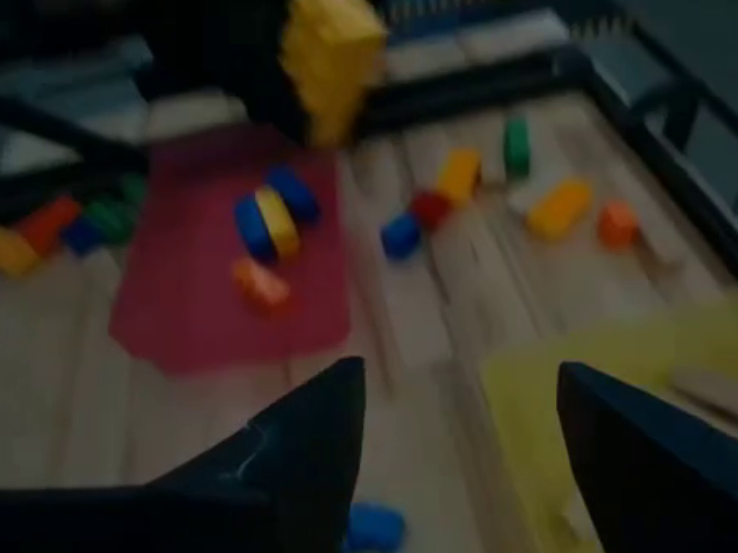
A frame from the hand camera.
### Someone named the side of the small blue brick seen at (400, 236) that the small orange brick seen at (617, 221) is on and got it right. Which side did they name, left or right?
Right

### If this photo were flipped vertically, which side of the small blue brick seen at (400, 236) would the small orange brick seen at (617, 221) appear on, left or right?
Right

